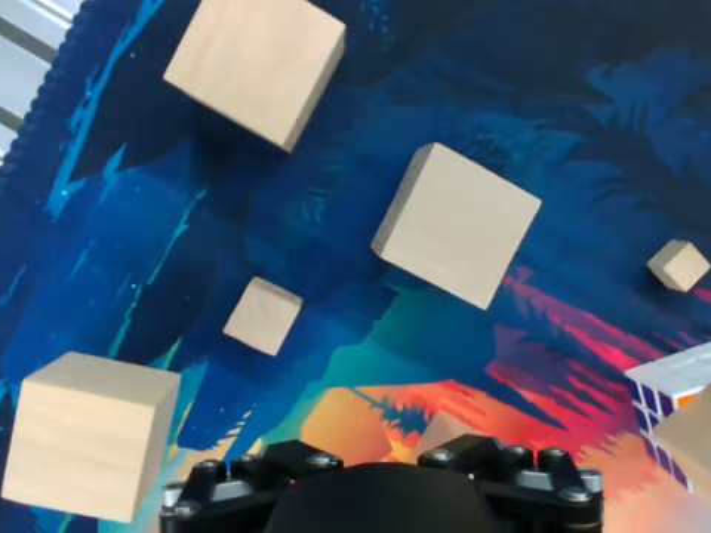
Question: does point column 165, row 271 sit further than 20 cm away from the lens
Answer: Yes

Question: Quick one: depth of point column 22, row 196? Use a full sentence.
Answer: From the lens, point column 22, row 196 is about 36.3 cm away.

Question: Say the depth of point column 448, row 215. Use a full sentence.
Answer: Seen from the camera, point column 448, row 215 lies at a depth of 31.3 cm.

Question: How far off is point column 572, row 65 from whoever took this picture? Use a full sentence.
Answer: From the viewpoint of this photo, point column 572, row 65 is 36.8 cm away.

